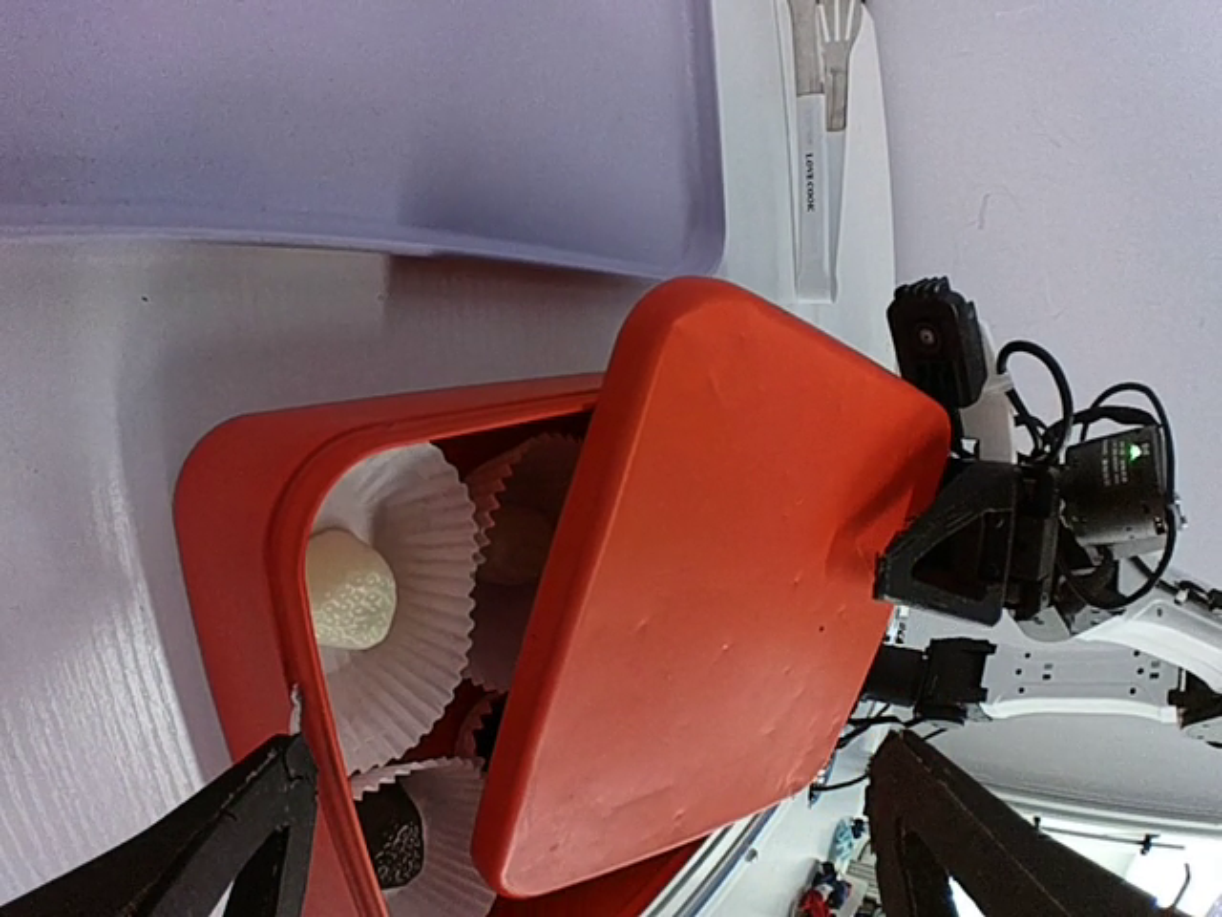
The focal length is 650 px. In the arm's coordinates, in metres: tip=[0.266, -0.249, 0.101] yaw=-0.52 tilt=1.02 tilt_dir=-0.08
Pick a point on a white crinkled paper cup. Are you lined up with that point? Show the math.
White crinkled paper cup: pixel (430, 526)
Spot straight below the gripper: (283, 642)
Offset right in the image ≈ 0.033 m
Offset up in the image ≈ 0.028 m
Image right, in the arm's axes = (cos(yaw), sin(yaw)) = (cos(-0.52), sin(-0.52)) = (0.868, -0.497)
Image up, in the arm's axes = (-sin(yaw), cos(yaw)) = (0.497, 0.868)
Move = offset right × image right + offset up × image up = 0.033 × (0.868, -0.497) + 0.028 × (0.497, 0.868) = (0.043, 0.008) m
Target = tip + move = (0.266, -0.249) + (0.043, 0.008) = (0.309, -0.241) m
Distance to move = √(0.043² + 0.008²) = 0.044 m
Lined up (within 0.02 m)? 0.044 ≥ 0.02, so no
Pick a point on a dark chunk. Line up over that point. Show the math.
Dark chunk: pixel (392, 837)
Spot straight below the gripper: (283, 642)
Offset right in the image ≈ 0.016 m
Offset up in the image ≈ -0.062 m
Image right, in the arm's axes = (cos(yaw), sin(yaw)) = (cos(-0.52), sin(-0.52)) = (0.868, -0.497)
Image up, in the arm's axes = (-sin(yaw), cos(yaw)) = (0.497, 0.868)
Move = offset right × image right + offset up × image up = 0.016 × (0.868, -0.497) + (-0.062) × (0.497, 0.868) = (-0.017, -0.062) m
Target = tip + move = (0.266, -0.249) + (-0.017, -0.062) = (0.249, -0.311) m
Distance to move = √((-0.017)² + (-0.062)²) = 0.064 m
Lined up before moving (within 0.02 m)? 0.064 ≥ 0.02, so no
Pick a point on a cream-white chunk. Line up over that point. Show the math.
Cream-white chunk: pixel (354, 591)
Spot straight below the gripper: (283, 642)
Offset right in the image ≈ 0.011 m
Offset up in the image ≈ 0.015 m
Image right, in the arm's axes = (cos(yaw), sin(yaw)) = (cos(-0.52), sin(-0.52)) = (0.868, -0.497)
Image up, in the arm's axes = (-sin(yaw), cos(yaw)) = (0.497, 0.868)
Move = offset right × image right + offset up × image up = 0.011 × (0.868, -0.497) + 0.015 × (0.497, 0.868) = (0.017, 0.008) m
Target = tip + move = (0.266, -0.249) + (0.017, 0.008) = (0.283, -0.241) m
Distance to move = √(0.017² + 0.008²) = 0.019 m
Lined up before moving (within 0.02 m)? 0.019 < 0.02, so yes
